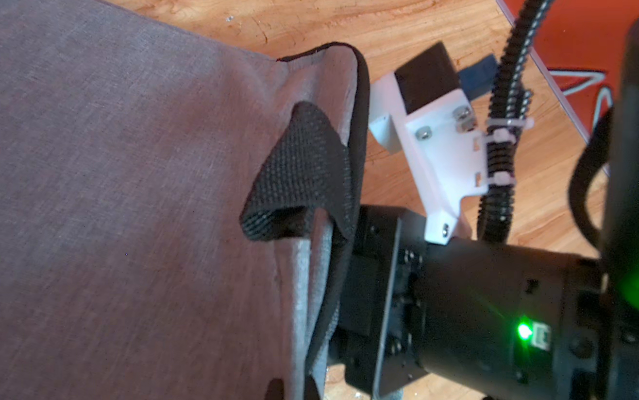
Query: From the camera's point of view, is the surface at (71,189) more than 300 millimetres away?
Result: Nope
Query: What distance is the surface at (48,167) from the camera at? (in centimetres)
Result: Around 13.1 centimetres.
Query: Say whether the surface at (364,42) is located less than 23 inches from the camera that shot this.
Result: Yep
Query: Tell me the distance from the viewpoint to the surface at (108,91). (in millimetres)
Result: 163 millimetres, roughly.
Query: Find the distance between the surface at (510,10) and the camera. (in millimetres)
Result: 424 millimetres, roughly.
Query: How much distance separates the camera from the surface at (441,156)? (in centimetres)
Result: Approximately 15.4 centimetres.
